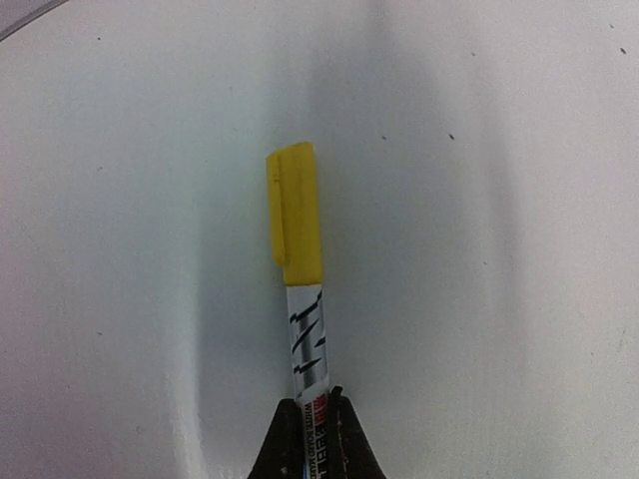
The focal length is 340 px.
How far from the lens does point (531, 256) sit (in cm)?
9.4

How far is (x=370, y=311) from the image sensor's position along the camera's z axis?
99 millimetres

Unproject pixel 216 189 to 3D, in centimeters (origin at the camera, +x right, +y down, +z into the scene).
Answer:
(-3.1, -1.7, 10.8)

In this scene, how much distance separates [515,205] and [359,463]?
0.285 feet

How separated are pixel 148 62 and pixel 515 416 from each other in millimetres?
190

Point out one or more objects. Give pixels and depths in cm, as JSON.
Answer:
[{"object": "marker", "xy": [308, 344], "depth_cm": 9.0}]

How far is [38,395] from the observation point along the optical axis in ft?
0.364

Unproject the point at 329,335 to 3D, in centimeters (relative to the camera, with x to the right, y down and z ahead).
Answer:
(0.5, 2.8, 9.9)

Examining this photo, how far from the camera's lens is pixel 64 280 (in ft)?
0.370

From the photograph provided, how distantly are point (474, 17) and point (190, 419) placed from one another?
0.180m

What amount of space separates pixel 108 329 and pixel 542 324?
150 millimetres

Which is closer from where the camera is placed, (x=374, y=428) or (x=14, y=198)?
(x=374, y=428)

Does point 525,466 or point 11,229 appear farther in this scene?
point 11,229

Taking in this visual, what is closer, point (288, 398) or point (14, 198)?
point (288, 398)

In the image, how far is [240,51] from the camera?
112 mm

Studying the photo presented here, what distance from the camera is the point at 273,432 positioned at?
73 mm

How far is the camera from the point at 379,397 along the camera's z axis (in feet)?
0.314

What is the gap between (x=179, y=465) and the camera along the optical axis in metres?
0.101
